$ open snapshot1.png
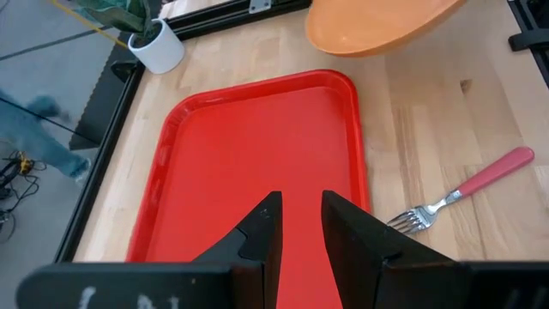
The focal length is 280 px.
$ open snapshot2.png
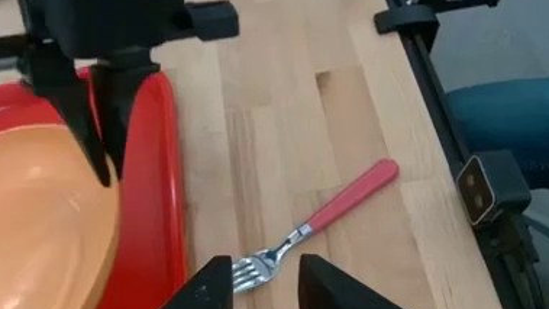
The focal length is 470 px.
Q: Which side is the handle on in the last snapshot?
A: Right
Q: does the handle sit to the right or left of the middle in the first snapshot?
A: Right
